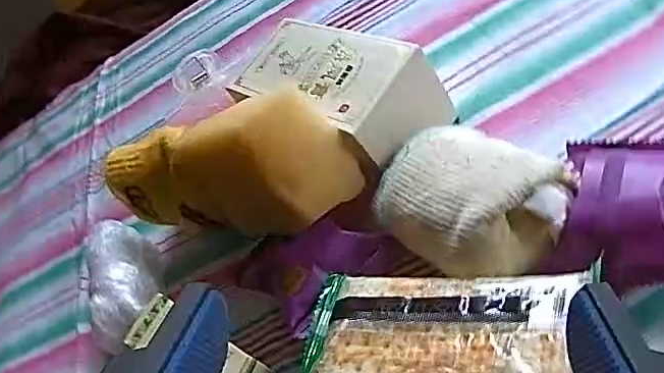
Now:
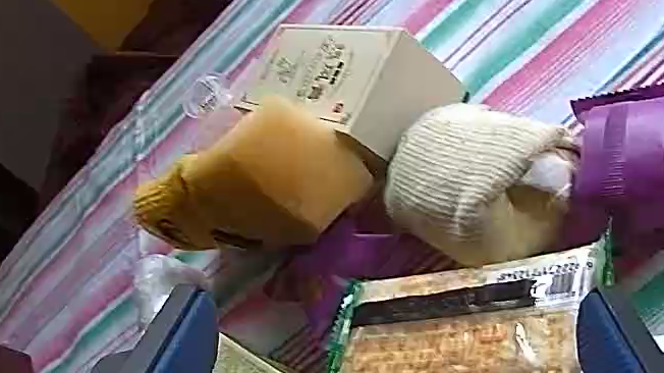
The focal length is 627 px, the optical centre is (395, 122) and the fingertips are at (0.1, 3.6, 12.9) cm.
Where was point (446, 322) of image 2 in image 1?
[437, 326]
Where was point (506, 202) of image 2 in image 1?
[505, 223]
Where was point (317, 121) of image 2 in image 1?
[324, 118]
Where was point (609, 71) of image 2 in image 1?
[600, 122]
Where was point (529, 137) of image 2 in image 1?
[534, 166]
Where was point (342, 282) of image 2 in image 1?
[322, 275]
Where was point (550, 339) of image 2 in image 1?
[541, 353]
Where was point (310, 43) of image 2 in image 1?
[317, 42]
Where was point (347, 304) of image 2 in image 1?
[327, 296]
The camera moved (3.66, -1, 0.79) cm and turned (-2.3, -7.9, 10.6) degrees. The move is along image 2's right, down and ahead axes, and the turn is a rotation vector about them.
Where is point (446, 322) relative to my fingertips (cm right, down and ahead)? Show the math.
Same point in image 1: (437, 326)
Lens distortion: small
Corrected for the turn = (437, 326) rotated by (2.3, 7.9, -10.6) degrees = (559, 284)
Shift in x = 559 - 446 = 113 px
Pixels from centre = 559 - 395 = 164 px
Depth = (focal length × move right - pixels from centre × move ahead) / shift = (627 × 3.66 - 164 × 0.79) / 113 = (2294.82 - 129.56) / 113 = 2165.26 / 113 = 19.2 cm
Right of the camera ≈ 1.6 cm
Down from the camera ≈ 6.3 cm
Offset = (right, down, depth) - fingertips = (1.6, 6.3, 19.2) - (0.1, 3.6, 12.9) = (1.5, 2.7, 6.3) cm
Between the fingers? no
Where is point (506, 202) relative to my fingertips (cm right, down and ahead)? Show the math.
Same point in image 1: (505, 223)
Lens distortion: small
Corrected for the turn = (505, 223) rotated by (2.3, 7.9, -10.6) degrees = (611, 170)
Shift in x = 611 - 506 = 105 px
Pixels from centre = 611 - 395 = 216 px
Depth = (focal length × move right - pixels from centre × move ahead) / shift = (627 × 3.66 - 216 × 0.79) / 105 = (2294.82 - 170.64) / 105 = 2124.18 / 105 = 20.2 cm
Right of the camera = (x - centre x) × depth / focal length = (506 - 395) × 20.2 / 627 = 3.6 cm
Down from the camera = (y - centre y) × depth / focal length = (202 - 122) × 20.2 / 627 = 2.6 cm
Offset = (right, down, depth) - fingertips = (3.6, 2.6, 20.2) - (0.1, 3.6, 12.9) = (3.5, -1.0, 7.3) cm
Between the fingers? no
